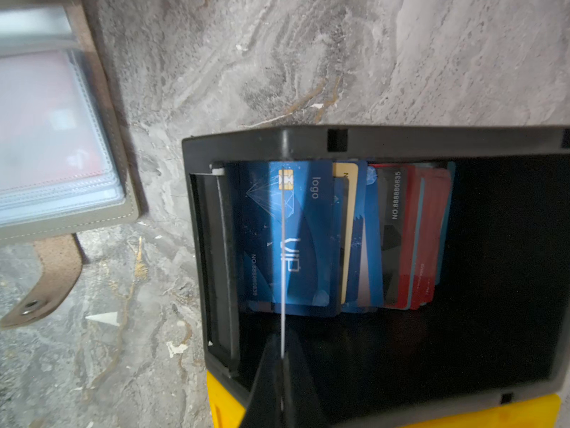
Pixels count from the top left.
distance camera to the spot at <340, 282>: 153 mm
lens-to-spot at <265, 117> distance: 142 mm
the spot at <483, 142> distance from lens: 83 mm
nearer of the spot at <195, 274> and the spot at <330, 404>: the spot at <330, 404>
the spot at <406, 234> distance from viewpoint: 152 mm
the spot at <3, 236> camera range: 126 mm
